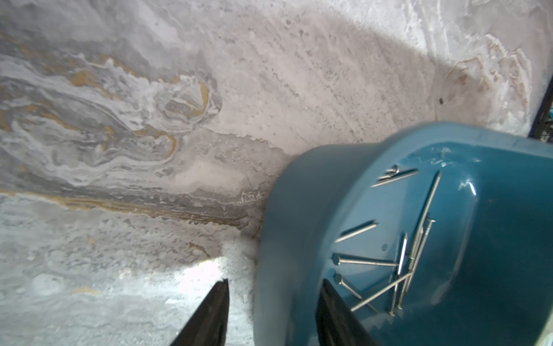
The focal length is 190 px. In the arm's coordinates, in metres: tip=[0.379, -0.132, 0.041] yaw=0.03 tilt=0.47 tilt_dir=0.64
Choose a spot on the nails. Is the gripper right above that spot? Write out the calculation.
Nails: at (365, 263)
Going straight down, the gripper lands at: (255, 254)
Error right in the image ≈ 0.087 m
Error up in the image ≈ -0.026 m
Image right, in the arm's axes = (cos(yaw), sin(yaw)) = (cos(0.03), sin(0.03)) = (1.000, 0.030)
Image up, in the arm's axes = (-sin(yaw), cos(yaw)) = (-0.030, 1.000)
Move = error right · image right + error up · image up = 0.087 · (1.000, 0.030) + (-0.026) · (-0.030, 1.000) = (0.088, -0.023) m
New position = tip + move = (0.379, -0.132) + (0.088, -0.023) = (0.467, -0.155) m
Distance to move = √(0.088² + (-0.023)²) = 0.091 m
Lined up (within 0.02 m)? 0.091 ≥ 0.02, so no
